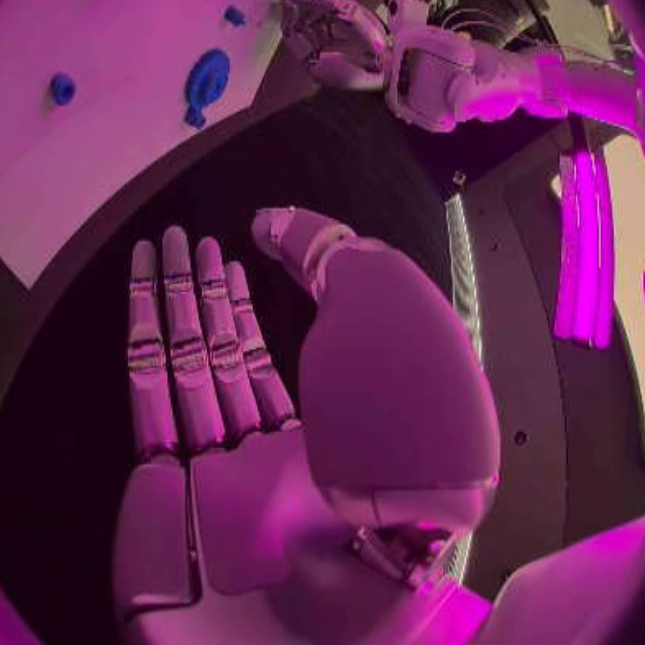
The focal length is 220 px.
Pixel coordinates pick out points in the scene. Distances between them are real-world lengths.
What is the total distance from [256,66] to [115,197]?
24.6 cm

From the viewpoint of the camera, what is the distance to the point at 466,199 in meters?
2.36

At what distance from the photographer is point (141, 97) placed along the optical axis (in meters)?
0.10

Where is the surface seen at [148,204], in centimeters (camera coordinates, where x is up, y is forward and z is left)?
(12.8, 22.5, 24.0)

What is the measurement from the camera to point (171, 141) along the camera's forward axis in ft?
0.61

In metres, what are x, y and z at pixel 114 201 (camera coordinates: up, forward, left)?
(0.109, 0.165, 0.240)

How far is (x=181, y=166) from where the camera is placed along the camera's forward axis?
25.9 centimetres

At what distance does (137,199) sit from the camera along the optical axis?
0.20 meters

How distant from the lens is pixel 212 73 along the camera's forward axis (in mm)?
148

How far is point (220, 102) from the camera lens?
0.22m

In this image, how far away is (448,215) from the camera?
2584 mm

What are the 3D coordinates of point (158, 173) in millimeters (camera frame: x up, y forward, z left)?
(164, 222, 227)

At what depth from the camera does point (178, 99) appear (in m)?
0.15

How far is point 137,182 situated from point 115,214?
44 millimetres
